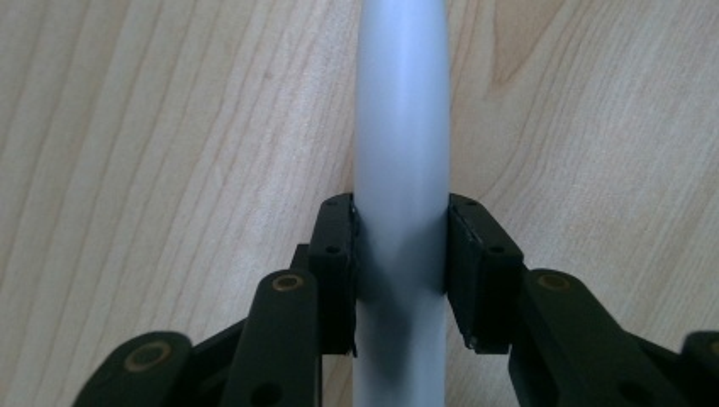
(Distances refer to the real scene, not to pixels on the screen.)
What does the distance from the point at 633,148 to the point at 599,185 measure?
15 millimetres

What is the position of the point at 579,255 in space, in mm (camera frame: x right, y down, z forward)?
(69, 16, 115)

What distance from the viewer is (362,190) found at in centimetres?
8.7

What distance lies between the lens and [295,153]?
0.365 ft

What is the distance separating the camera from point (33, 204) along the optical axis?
0.370 feet

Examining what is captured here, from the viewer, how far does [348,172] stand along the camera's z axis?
4.41 inches

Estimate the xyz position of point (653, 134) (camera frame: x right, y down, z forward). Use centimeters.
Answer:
(8.9, -2.1, 11.1)

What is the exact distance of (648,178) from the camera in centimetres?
11.2

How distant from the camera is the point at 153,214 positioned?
0.113 m

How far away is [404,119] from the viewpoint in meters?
0.080

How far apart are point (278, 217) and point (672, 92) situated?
0.407 feet

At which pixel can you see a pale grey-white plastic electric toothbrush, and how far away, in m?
[402,153], 0.081 m

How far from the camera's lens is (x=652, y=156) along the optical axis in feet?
0.365

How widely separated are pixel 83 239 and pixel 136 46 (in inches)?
2.42

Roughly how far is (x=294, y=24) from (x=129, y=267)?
90 mm
